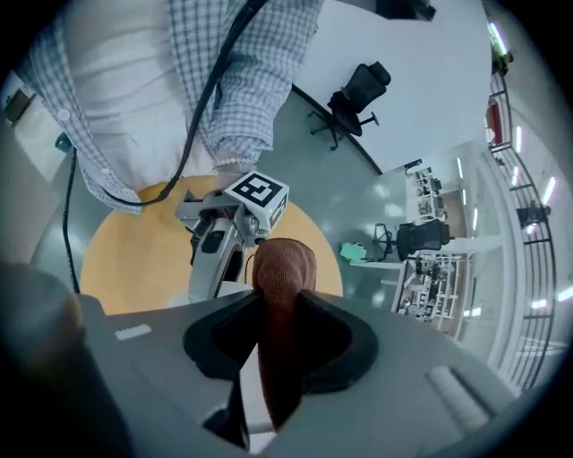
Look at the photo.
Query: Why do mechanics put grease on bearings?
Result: Grease reduces friction and wear between the moving parts.
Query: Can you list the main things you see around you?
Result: A brown cloth-like item, a round table, office chairs, a person, a black-and-white marker, shelves and a railing.
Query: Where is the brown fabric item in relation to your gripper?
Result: It is between the black jaws of your gripper.
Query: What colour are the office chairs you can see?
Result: The office chairs are black.
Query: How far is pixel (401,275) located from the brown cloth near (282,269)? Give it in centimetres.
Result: I get 150.3 cm.
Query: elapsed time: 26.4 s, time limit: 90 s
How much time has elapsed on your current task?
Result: 26.4 s
